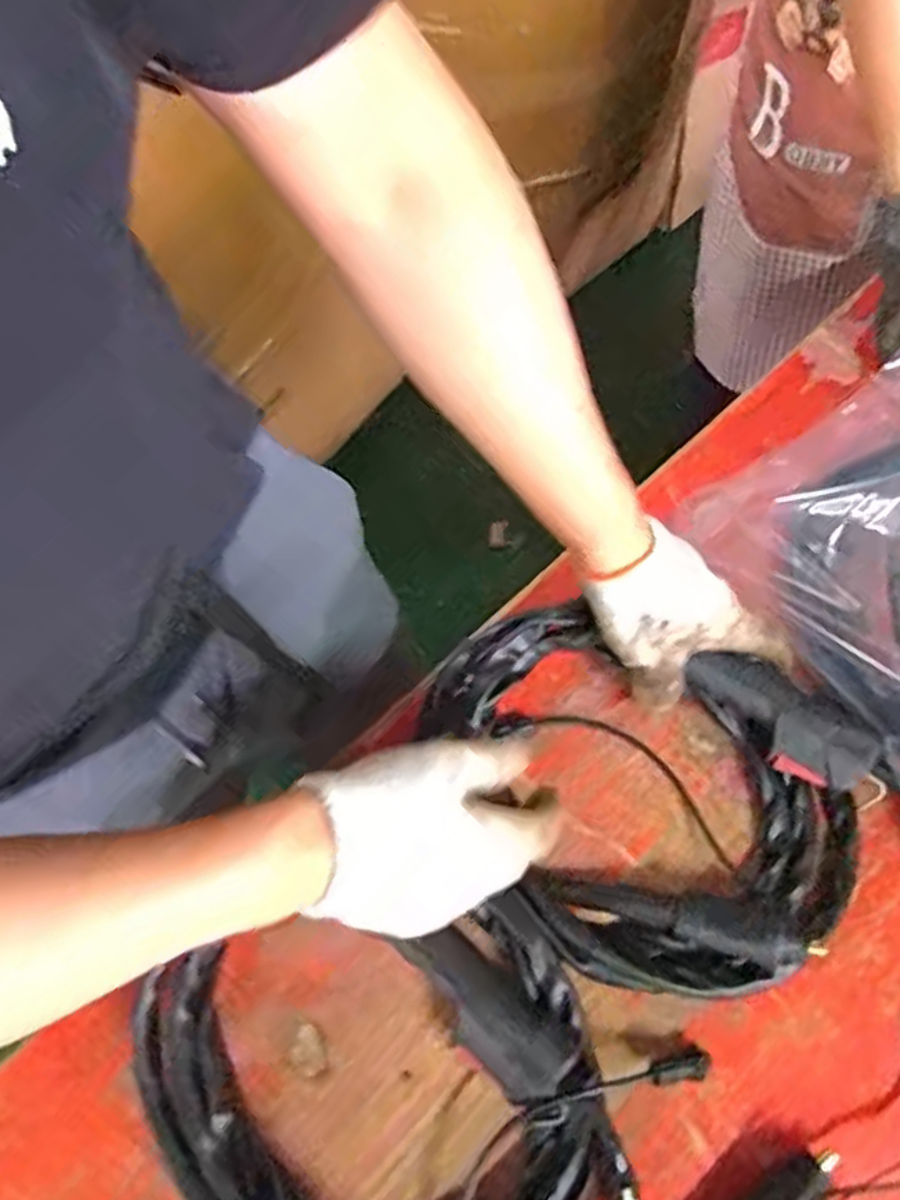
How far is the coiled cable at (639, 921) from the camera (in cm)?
56.0
